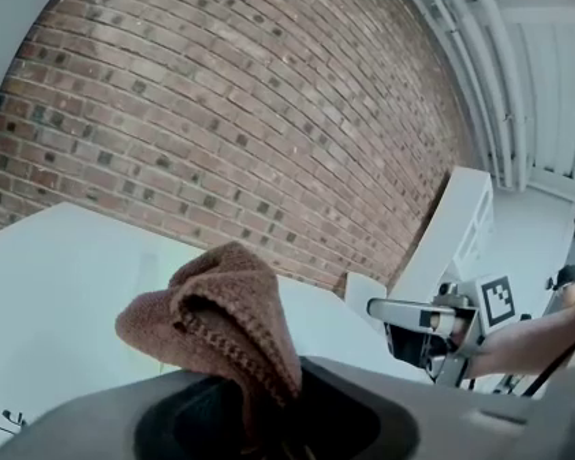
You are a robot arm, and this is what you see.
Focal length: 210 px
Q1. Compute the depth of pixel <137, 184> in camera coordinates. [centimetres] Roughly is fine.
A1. Its depth is about 56 centimeters.

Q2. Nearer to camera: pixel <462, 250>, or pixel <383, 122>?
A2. Pixel <383, 122> is the nearer one.

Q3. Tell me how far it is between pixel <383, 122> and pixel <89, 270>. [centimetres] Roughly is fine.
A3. Best guess: 123 centimeters.

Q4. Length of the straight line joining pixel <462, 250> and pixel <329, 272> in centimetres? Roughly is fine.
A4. About 97 centimeters.

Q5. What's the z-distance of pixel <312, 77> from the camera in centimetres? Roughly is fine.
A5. It's about 72 centimeters away.

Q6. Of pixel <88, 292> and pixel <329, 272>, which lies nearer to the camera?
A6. Pixel <88, 292> is closer to the camera.

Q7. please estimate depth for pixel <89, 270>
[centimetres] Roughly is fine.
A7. Its depth is about 29 centimeters.

